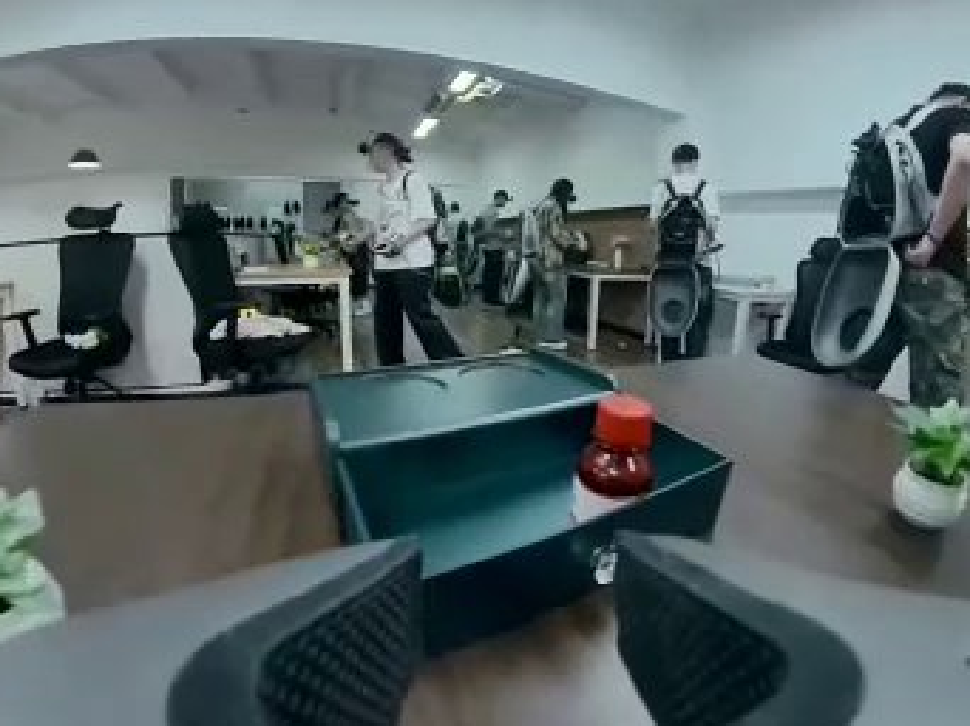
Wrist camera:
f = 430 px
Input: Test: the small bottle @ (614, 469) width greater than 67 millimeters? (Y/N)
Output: N
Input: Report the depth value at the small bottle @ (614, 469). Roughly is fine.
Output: approximately 23 centimeters
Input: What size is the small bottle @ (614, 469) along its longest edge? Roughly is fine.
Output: approximately 6 centimeters
